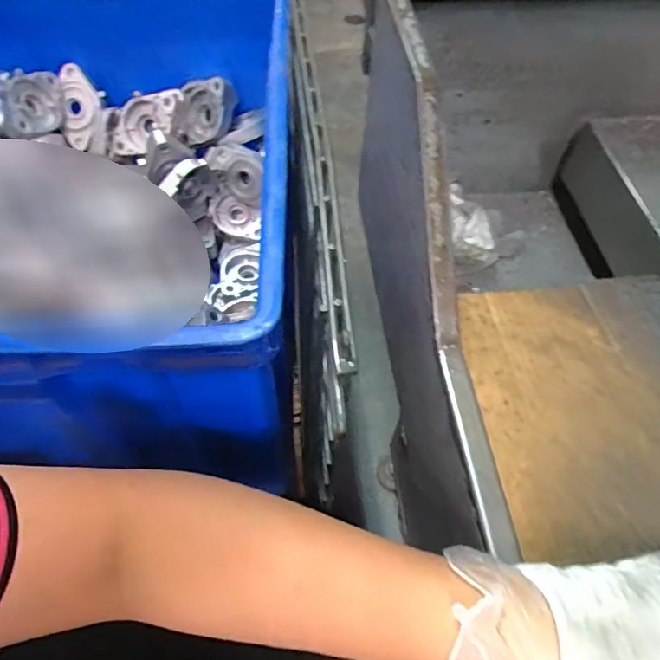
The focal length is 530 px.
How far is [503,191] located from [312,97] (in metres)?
0.307

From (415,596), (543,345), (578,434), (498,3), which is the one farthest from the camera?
(498,3)

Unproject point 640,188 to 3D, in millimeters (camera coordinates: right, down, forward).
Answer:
(308, -140, 526)

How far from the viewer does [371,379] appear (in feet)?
4.620

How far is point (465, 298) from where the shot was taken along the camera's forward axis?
1.363 ft

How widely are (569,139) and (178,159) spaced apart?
0.468m

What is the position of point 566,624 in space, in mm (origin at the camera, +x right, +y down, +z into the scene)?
(103, 128, 231)

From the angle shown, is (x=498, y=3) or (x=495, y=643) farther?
(x=498, y=3)

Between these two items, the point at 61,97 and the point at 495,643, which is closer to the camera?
the point at 495,643

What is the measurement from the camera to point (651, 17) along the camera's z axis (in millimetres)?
503

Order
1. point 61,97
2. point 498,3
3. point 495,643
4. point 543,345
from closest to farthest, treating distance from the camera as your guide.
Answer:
point 495,643 → point 543,345 → point 498,3 → point 61,97

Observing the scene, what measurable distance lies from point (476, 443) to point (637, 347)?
0.543 ft

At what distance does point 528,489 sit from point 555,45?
434 mm

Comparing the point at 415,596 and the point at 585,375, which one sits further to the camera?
the point at 585,375

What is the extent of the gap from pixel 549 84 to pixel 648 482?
0.424 meters

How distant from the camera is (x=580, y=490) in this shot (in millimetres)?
334

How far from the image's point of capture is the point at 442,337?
1.197ft

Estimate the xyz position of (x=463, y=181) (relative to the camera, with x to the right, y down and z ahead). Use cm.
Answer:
(17.0, -18.8, 67.4)

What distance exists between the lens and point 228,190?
71.9cm

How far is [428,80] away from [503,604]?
0.331 m

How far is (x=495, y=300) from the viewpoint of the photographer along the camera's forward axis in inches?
16.53

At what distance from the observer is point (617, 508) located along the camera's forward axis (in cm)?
32.6

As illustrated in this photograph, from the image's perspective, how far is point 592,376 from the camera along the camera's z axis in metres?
0.379
